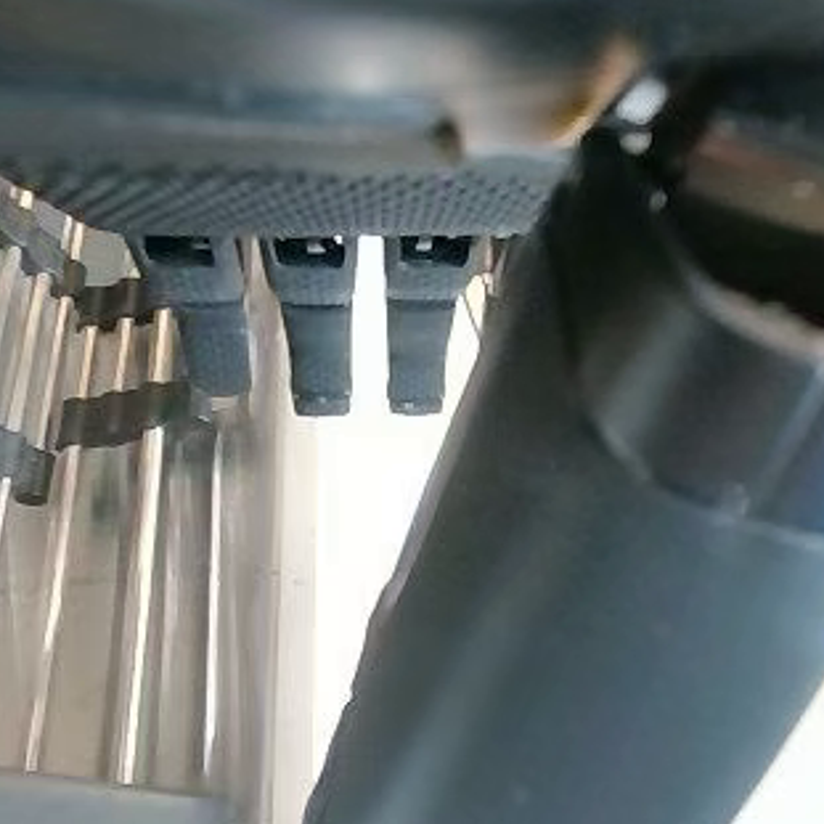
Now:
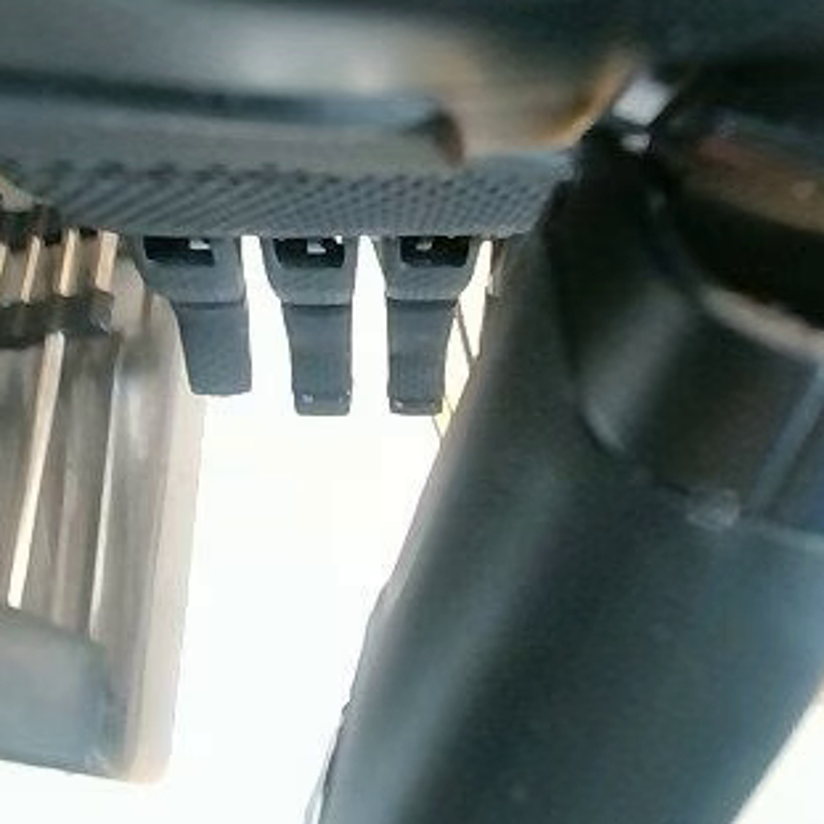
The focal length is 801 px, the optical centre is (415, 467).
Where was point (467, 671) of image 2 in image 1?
on the gripper
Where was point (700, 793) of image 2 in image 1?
on the gripper
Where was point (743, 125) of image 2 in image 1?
on the gripper
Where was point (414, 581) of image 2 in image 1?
on the gripper
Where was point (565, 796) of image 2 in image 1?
on the gripper
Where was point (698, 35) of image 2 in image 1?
on the gripper
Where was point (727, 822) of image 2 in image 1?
on the gripper
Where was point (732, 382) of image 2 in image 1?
on the gripper
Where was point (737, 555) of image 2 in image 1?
on the gripper
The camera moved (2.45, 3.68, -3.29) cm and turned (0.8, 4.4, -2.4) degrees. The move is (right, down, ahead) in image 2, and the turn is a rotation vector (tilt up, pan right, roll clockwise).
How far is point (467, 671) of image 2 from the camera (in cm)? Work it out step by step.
In image 1: it moves with the camera, so can't triangulate
Depth by eye ≈ 6.5 cm
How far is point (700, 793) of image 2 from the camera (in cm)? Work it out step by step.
In image 1: it moves with the camera, so can't triangulate
Depth by eye ≈ 6.6 cm
